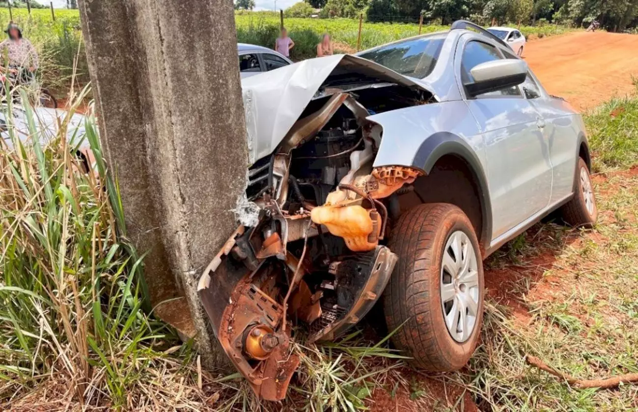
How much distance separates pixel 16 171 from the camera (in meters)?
2.18

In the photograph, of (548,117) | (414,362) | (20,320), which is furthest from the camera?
(548,117)

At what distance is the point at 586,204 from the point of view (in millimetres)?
4621

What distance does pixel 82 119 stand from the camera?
2564 millimetres

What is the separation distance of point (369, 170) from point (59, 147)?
4.97ft

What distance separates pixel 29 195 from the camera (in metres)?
2.13

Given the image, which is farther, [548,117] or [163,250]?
[548,117]

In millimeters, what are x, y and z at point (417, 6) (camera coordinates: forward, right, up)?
(49438, 10207, 20694)

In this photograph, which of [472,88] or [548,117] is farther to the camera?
[548,117]

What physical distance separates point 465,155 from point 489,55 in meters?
1.54

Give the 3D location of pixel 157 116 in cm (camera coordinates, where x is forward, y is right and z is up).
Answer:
(197, -67, 37)

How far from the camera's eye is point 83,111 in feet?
8.14

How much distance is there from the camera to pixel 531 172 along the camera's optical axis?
344cm

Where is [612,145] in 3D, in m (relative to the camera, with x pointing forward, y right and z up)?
(7.05, 4.35, 0.89)

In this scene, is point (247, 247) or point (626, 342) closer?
point (247, 247)

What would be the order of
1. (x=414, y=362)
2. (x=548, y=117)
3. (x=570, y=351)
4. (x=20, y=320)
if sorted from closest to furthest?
(x=20, y=320) < (x=414, y=362) < (x=570, y=351) < (x=548, y=117)

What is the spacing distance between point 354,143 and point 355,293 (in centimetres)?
79

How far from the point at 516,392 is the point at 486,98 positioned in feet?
6.17

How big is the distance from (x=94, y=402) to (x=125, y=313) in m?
0.39

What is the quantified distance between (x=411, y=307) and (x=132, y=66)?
1.65m

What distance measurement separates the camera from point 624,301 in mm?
3426

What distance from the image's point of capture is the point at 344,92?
245 cm

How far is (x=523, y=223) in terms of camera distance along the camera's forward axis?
11.5 ft
